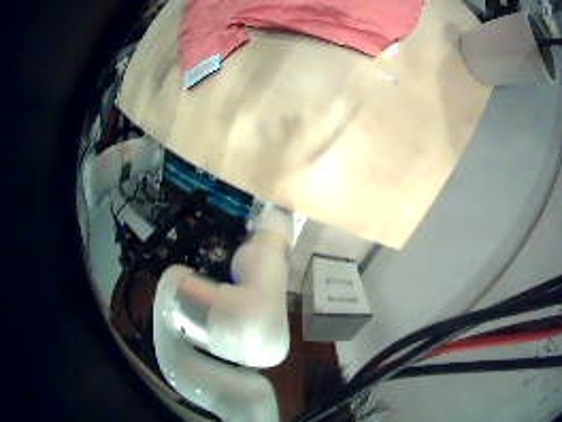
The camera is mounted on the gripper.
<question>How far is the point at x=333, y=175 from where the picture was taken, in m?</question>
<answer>0.31m</answer>
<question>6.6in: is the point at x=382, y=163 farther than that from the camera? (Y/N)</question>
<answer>Y</answer>
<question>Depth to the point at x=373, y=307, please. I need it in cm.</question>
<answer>95cm</answer>
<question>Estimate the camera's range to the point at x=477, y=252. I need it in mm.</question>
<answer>308mm</answer>
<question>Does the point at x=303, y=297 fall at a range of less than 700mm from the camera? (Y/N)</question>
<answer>N</answer>
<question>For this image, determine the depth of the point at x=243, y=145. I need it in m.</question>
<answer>0.33m</answer>
